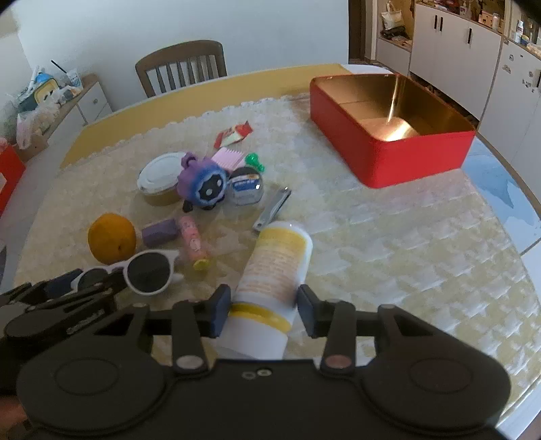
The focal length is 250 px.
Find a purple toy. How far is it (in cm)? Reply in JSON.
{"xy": [202, 183], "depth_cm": 23.5}
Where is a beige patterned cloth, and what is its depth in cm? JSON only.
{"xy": [425, 246], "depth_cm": 20.9}
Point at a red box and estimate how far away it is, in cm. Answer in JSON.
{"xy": [393, 132], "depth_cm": 31.6}
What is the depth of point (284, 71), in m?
0.48
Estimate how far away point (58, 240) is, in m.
0.27
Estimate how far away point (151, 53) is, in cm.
83.5
